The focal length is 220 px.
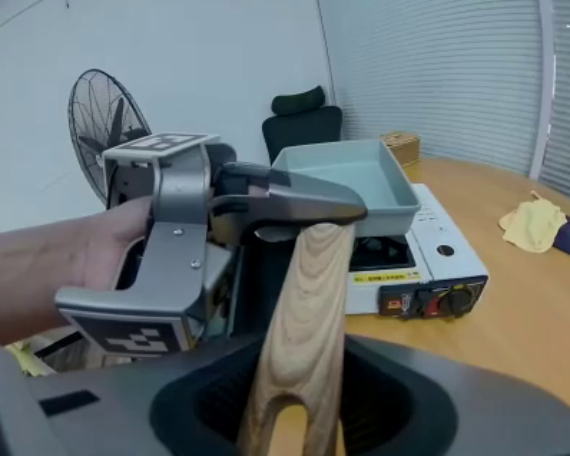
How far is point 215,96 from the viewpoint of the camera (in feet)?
3.483

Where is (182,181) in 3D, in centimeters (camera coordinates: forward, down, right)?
(10.8, -2.4, -5.4)

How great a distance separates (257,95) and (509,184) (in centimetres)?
124.1

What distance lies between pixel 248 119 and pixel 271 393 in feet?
4.330

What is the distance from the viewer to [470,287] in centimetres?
19.1

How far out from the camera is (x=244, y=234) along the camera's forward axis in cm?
14.2

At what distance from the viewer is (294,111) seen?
1.146 metres

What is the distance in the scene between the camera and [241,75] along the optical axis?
1.040 m

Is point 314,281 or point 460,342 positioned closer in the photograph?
point 314,281

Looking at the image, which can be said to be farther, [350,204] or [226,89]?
[226,89]

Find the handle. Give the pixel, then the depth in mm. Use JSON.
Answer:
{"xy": [297, 352], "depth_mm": 87}

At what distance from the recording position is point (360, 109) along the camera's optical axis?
981 millimetres

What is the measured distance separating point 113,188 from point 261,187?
0.352 feet

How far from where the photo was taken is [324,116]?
1099 millimetres

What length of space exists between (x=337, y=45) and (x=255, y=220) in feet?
4.067

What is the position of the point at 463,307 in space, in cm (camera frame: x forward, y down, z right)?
(20.1, 9.9, 21.0)

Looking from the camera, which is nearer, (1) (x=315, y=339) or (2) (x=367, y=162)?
(1) (x=315, y=339)

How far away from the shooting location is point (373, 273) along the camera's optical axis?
0.238m
